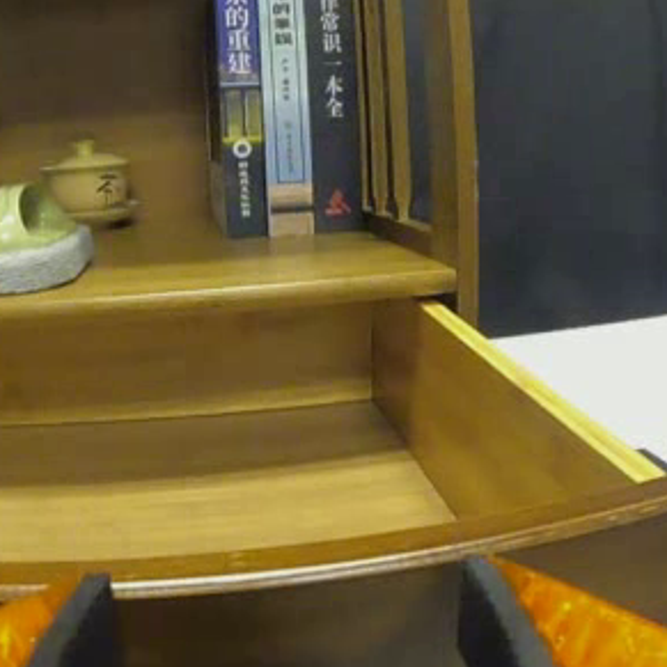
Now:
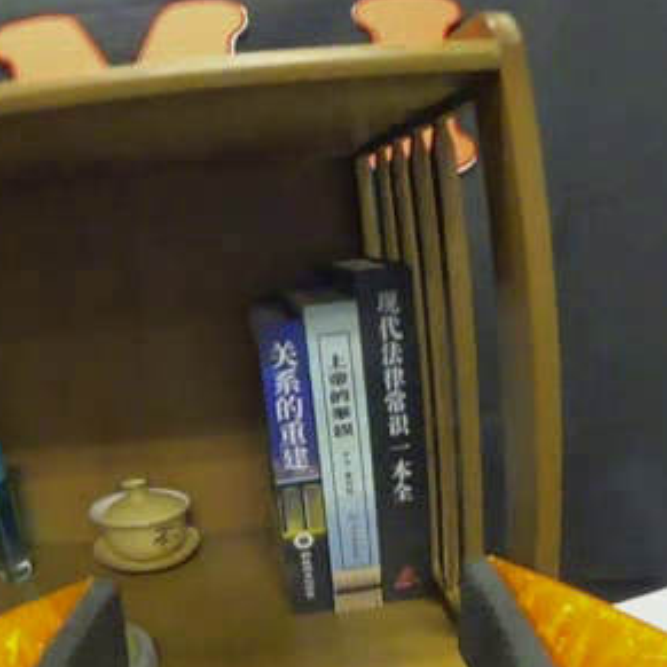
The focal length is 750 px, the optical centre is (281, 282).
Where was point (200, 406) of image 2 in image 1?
[152, 87]
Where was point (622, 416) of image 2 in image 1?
[542, 219]
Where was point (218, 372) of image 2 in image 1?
[171, 59]
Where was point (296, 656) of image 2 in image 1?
[227, 249]
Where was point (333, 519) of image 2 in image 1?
[270, 128]
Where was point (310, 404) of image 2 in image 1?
[255, 16]
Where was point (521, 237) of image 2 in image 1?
out of view
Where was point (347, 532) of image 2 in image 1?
[282, 144]
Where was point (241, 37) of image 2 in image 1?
out of view
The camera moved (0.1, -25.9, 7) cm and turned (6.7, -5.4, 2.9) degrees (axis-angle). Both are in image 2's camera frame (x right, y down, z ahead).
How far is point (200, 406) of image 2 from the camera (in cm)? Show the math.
Same point in image 1: (152, 87)
Lens distortion: too large to triangulate
Depth ≈ 69.0 cm
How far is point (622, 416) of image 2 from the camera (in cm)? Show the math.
Same point in image 1: (542, 219)
Lens distortion: too large to triangulate
Depth ≈ 112.6 cm
